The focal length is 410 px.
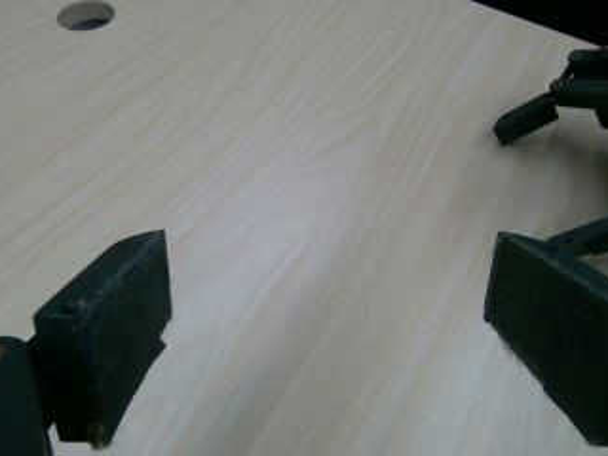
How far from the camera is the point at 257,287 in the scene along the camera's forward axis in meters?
0.234

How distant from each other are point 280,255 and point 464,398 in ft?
0.406

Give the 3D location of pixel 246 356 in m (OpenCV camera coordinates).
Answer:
(-0.030, 0.066, 0.213)

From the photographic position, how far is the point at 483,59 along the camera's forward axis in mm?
371

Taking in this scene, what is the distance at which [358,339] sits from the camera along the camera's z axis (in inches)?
8.77

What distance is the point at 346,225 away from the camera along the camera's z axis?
0.263 metres

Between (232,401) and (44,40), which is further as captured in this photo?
(44,40)

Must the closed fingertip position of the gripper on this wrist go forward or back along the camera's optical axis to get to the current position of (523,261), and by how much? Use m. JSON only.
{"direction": "back", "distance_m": 0.029}

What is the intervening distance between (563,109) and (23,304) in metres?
0.408

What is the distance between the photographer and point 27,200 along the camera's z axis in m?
0.254

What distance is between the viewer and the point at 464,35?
1.278 feet

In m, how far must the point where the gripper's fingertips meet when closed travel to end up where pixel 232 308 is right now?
0.127

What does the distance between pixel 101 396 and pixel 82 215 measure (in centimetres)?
21.5

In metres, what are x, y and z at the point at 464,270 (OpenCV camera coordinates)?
(0.097, 0.026, 0.251)

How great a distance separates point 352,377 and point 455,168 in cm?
16.9

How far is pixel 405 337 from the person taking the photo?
0.226m

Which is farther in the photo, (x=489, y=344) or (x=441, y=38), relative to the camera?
(x=441, y=38)

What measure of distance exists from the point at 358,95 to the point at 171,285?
20.9 cm

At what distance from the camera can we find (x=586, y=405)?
0.071 m

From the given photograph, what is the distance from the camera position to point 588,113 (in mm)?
340

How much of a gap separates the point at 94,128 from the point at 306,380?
229 millimetres

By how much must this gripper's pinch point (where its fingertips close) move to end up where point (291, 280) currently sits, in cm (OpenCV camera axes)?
(-1.4, 2.3, 12.5)

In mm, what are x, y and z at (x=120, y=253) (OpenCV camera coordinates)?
(-37, 5, 81)

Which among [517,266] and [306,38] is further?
[306,38]

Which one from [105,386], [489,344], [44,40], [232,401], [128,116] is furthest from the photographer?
[44,40]

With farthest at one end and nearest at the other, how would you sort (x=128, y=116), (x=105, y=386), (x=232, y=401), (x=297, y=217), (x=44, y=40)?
(x=44, y=40)
(x=128, y=116)
(x=297, y=217)
(x=232, y=401)
(x=105, y=386)

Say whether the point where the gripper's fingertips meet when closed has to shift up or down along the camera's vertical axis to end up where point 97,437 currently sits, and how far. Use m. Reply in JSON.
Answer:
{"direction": "down", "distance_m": 0.028}
